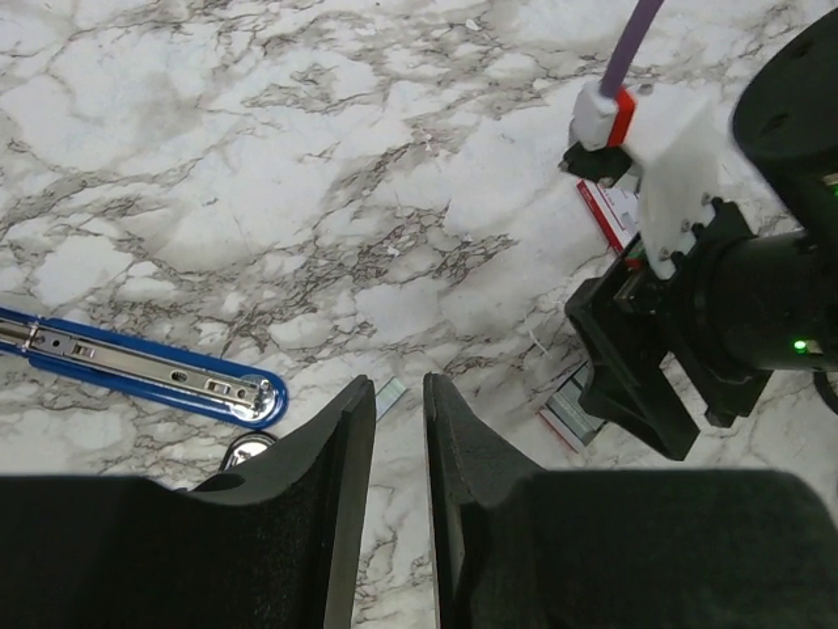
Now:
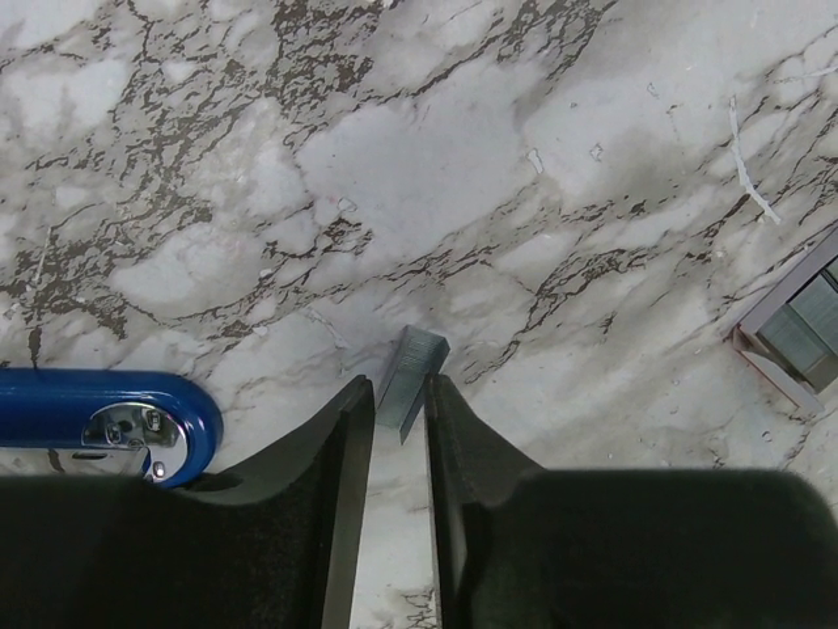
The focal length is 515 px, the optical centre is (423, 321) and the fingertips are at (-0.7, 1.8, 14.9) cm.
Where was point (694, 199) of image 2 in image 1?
[512, 341]
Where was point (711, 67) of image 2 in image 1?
[512, 293]
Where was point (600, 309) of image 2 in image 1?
[472, 384]
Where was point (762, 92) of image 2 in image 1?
[534, 305]
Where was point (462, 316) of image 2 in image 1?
[409, 373]
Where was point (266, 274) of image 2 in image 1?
[330, 338]
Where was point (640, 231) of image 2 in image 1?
[489, 350]
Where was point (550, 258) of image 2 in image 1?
[450, 354]
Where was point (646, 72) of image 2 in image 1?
[487, 290]
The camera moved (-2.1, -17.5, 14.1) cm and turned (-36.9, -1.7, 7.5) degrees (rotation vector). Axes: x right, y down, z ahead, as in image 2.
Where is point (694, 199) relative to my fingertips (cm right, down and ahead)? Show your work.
Same point in image 1: (512, 341)
Lens distortion: small
Without the rotation = (512, 341) rotated by (36.9, 1.7, -7.5) degrees = (527, -53)
Disparity in y = -53 − 199 = -252 px
Pixels from centre = -53 − 321 = -374 px
Depth = (focal length × move down − pixels from centre × move ahead) ÷ disparity = (515 × (-17.5) − (-374) × 14.1) ÷ (-252) = (-9012.5 − (-5273.4)) ÷ (-252) = -3739.1 ÷ (-252) = 14.8 cm
Right of the camera = (x − centre x) × depth ÷ focal length = (694 − 423) × 14.8 ÷ 515 = 7.8 cm
Down from the camera = (y − centre y) × depth ÷ focal length = (199 − 321) × 14.8 ÷ 515 = -3.5 cm
From the fingertips = (right, down, depth) − fingertips = (7.8, -3.5, 14.8) − (-0.7, 1.8, 14.9) = (8.5, -5.3, -0.1) cm
Is that point where the fingertips would close? no
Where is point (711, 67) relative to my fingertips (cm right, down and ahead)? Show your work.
Same point in image 1: (512, 293)
Lens distortion: small
Without the rotation = (512, 293) rotated by (36.9, 1.7, -7.5) degrees = (526, -131)
Disparity in y = -131 − 67 = -198 px
Pixels from centre = -131 − 321 = -452 px
Depth = (focal length × move down − pixels from centre × move ahead) ÷ disparity = (515 × (-17.5) − (-452) × 14.1) ÷ (-198) = (-9012.5 − (-6373.2)) ÷ (-198) = -2639.3 ÷ (-198) = 13.3 cm
Right of the camera = (x − centre x) × depth ÷ focal length = (711 − 423) × 13.3 ÷ 515 = 7.4 cm
Down from the camera = (y − centre y) × depth ÷ focal length = (67 − 321) × 13.3 ÷ 515 = -6.6 cm
From the fingertips = (right, down, depth) − fingertips = (7.4, -6.6, 13.3) − (-0.7, 1.8, 14.9) = (8.1, -8.4, -1.6) cm
Is that point where the fingertips would close? no
